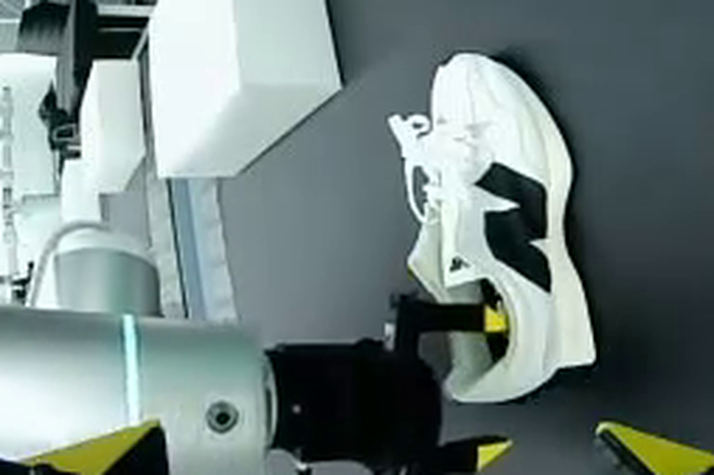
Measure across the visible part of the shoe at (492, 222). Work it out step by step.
Actual size ≈ 28.3 cm
Endpoints: (468, 53), (517, 398)
Size in pixels = √((517 - 468)² + (398 - 53)²) = 348 px
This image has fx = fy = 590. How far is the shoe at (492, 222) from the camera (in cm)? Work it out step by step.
Distance = focal length × actual size / size in pixels = 590 × 28.3 / 348 = 48.0 cm
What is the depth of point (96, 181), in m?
1.781
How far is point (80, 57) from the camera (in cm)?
324.6
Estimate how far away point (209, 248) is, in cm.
116.4
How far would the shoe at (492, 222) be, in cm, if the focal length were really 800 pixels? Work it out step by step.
Distance = focal length × actual size / size in pixels = 800 × 28.3 / 348 = 65.1 cm
